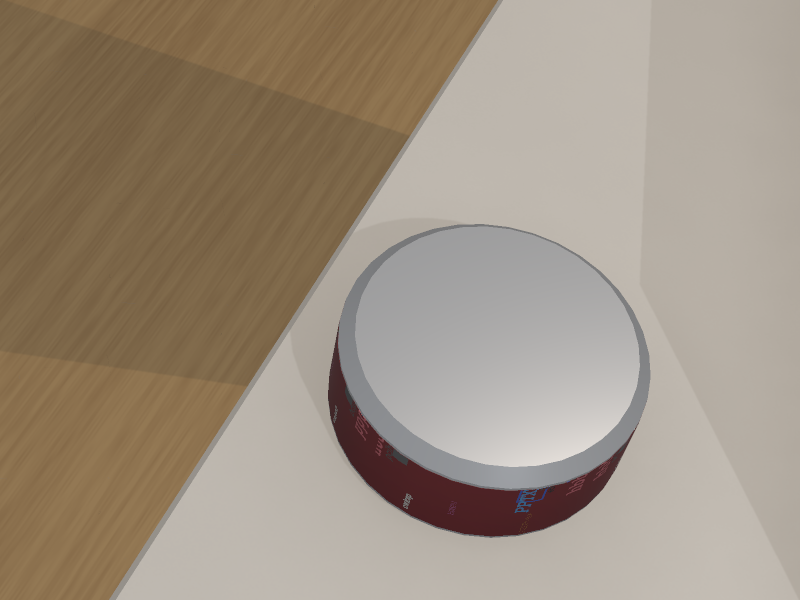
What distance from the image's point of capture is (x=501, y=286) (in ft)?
1.43

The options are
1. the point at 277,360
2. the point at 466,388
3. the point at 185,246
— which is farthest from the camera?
the point at 185,246

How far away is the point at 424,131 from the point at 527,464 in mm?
146

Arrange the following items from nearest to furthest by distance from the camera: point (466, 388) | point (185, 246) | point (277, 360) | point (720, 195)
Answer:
1. point (466, 388)
2. point (277, 360)
3. point (720, 195)
4. point (185, 246)

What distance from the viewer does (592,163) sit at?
1.687 feet

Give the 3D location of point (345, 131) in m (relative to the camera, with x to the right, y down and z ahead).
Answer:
(-0.055, -0.169, 1.606)

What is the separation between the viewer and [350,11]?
1.71 metres

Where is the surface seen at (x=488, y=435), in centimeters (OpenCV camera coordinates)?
(2.3, 3.5, 40.8)

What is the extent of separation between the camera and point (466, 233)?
44.5 centimetres

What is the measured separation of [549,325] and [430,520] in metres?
0.06

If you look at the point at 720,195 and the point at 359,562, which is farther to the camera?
the point at 720,195

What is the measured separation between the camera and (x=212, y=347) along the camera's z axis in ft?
4.71

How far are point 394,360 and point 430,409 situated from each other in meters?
0.02

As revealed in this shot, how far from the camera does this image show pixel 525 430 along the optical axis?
0.41 meters

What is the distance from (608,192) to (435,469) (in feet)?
0.47

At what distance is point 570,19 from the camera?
21.73 inches

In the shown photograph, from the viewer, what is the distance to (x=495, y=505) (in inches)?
16.18

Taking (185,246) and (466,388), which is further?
(185,246)

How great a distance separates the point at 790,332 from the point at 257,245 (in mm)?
1055

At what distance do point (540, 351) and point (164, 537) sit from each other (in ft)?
0.36

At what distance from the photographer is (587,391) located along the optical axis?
420mm

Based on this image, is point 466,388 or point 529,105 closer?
point 466,388

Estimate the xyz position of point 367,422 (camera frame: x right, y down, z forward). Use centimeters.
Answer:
(-0.8, 3.2, 41.1)
